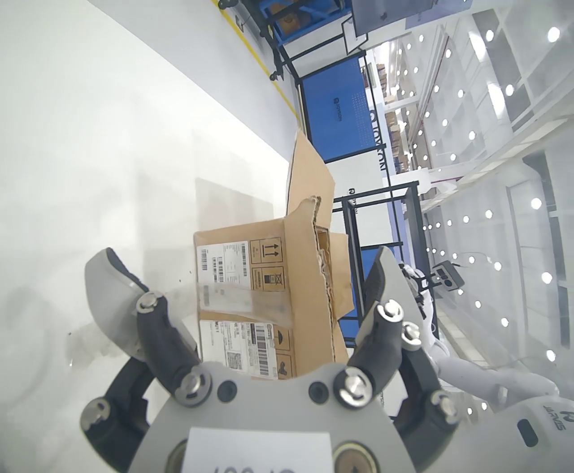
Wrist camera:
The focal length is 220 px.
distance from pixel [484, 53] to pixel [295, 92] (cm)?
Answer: They're about 313.7 cm apart.
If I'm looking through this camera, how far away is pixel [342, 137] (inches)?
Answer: It's 124.1 in away.
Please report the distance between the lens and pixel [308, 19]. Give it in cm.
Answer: It's roughly 239.1 cm from the lens.
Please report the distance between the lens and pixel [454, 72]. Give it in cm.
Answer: About 372.4 cm.
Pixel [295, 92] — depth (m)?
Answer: That's 3.362 m.
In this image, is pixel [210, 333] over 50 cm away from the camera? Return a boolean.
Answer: False
